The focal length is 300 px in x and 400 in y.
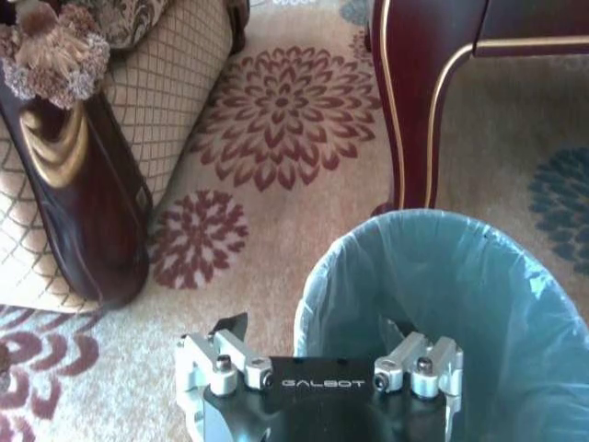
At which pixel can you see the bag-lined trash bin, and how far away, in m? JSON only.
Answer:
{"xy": [442, 305], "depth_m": 0.379}

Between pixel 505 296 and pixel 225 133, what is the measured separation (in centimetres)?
79.4

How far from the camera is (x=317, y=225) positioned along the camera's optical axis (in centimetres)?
72.3

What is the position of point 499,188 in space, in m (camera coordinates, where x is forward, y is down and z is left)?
(0.731, -0.064, -0.491)

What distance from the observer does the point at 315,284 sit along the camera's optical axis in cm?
30.3

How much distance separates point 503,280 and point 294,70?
36.60 inches

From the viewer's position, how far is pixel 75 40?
35.0 centimetres

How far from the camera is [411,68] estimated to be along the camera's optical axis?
422 millimetres

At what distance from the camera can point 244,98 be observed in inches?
39.95

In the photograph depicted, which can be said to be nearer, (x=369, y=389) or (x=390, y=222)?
(x=369, y=389)

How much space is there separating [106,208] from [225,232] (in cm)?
26.0

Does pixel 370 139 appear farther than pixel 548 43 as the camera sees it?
Yes

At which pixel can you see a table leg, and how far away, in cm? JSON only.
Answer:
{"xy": [404, 102], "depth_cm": 45.3}

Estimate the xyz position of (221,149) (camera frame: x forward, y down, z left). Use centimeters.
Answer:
(88.5, -16.3, 23.0)

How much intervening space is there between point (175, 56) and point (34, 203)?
1.410ft

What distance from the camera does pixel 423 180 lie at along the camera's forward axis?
0.522 meters

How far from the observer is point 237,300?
24.71 inches

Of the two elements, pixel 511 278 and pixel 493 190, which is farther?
pixel 493 190

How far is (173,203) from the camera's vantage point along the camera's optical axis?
78.4 centimetres
